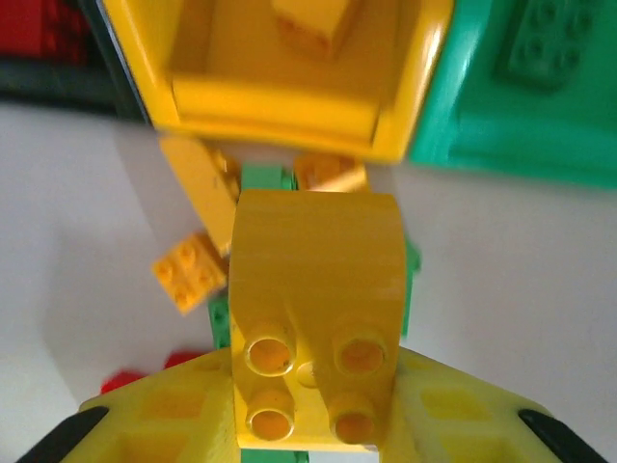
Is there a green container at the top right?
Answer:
Yes, there is.
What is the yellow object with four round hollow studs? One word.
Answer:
Brick
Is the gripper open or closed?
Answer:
The gripper is closed on a yellow brick.
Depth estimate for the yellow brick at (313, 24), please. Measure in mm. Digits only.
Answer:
167
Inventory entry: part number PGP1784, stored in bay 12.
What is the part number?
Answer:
It's PGP1784.
